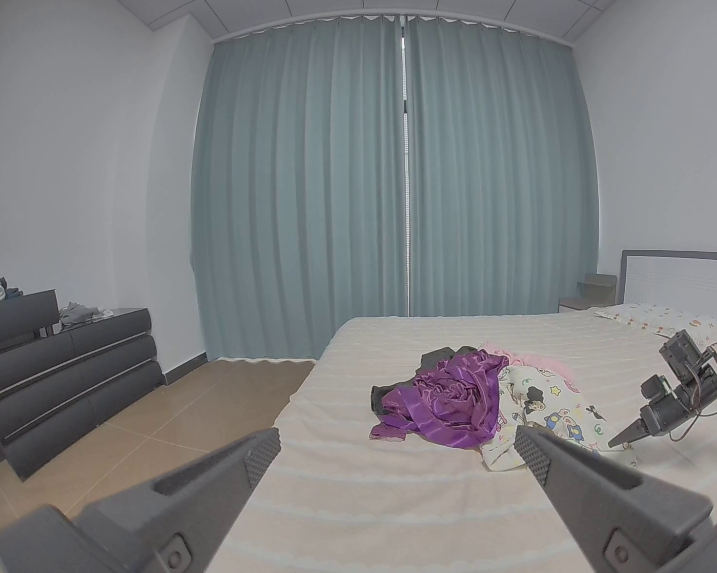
Of point x=306, y=425 and point x=546, y=183, which sits deeper in the scene? -> point x=546, y=183
Of point x=440, y=346 and point x=507, y=99, which sits deeper in the scene? -> point x=507, y=99
Say how far point x=208, y=299 is from point x=425, y=303. [m] -> 1.67 m
Straight-line distance, point x=507, y=99 to point x=306, y=425, in m? -> 2.36 m
